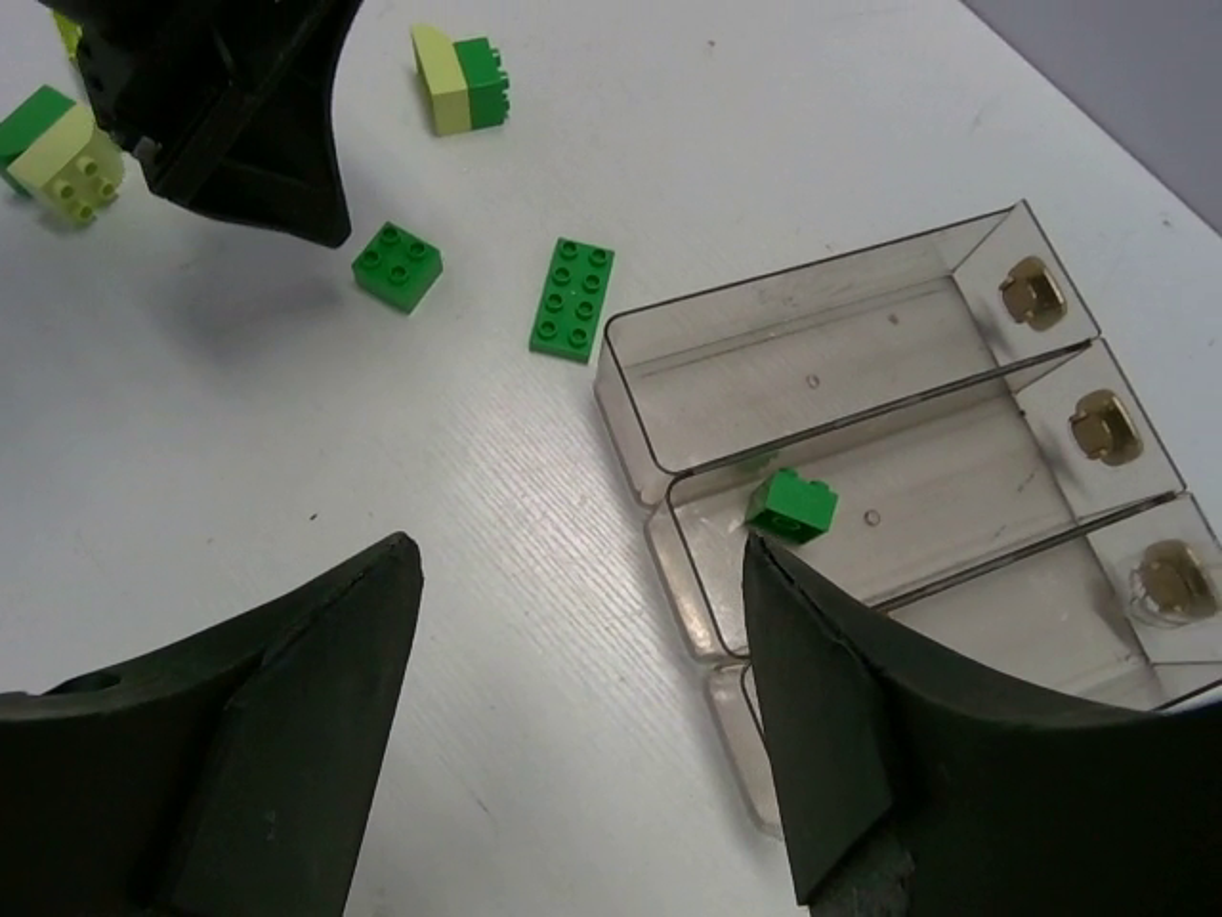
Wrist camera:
If this photo were rotated 90 degrees counterclockwise, would the yellow-green lego near 69,167 be above or below the dark green square lego near 396,268?
A. below
B. above
A
For a person standing opposite the camera and facing it, which side of the dark green square lego near 396,268 is the yellow-green lego near 69,167 on from their point of view, left or right?
A. left
B. right
B
